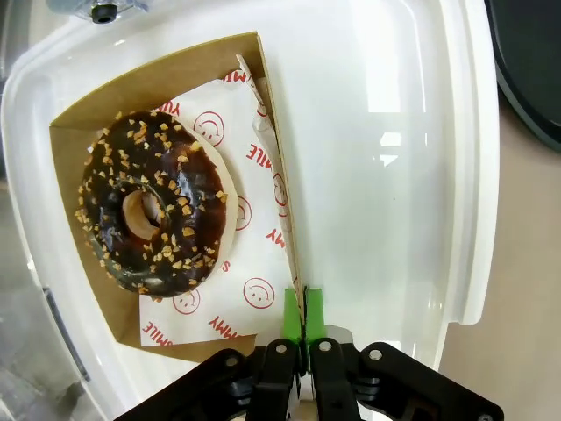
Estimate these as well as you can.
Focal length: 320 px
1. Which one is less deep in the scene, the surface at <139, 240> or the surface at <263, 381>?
the surface at <263, 381>
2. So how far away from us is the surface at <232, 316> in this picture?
0.161 m
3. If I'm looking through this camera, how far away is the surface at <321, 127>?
0.130 m
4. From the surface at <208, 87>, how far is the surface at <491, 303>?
0.180 m
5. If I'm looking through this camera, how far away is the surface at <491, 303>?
0.143 m
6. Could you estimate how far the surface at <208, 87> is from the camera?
0.131 m
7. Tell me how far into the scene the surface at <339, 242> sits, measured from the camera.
0.145 m
